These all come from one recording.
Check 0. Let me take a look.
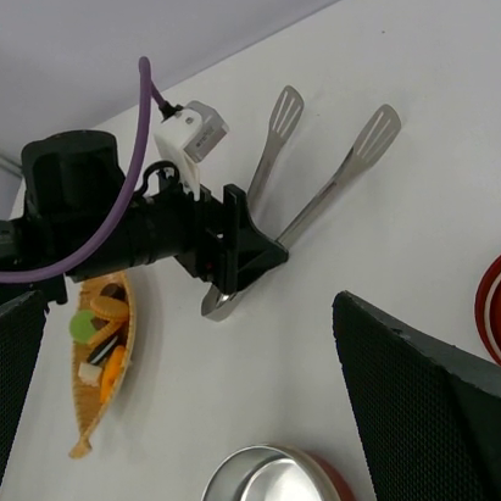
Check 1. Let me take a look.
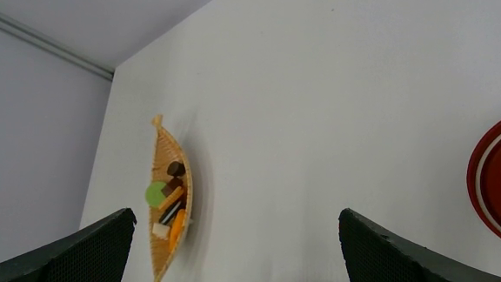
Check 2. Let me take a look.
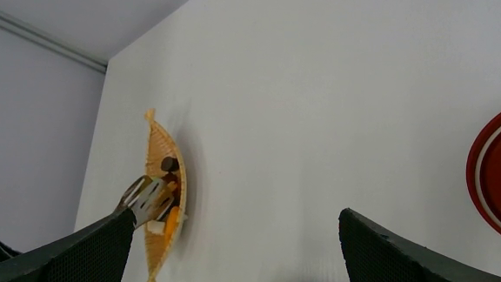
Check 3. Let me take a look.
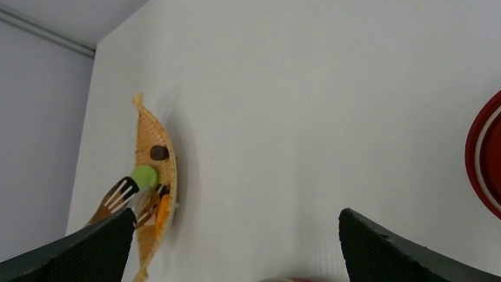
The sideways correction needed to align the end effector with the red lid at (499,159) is 18.5 cm to the right.
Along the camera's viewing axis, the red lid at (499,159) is 23.8 cm out.
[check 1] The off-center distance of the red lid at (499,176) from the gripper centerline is 20.2 cm to the right.
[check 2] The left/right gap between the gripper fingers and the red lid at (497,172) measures 19.3 cm to the right.
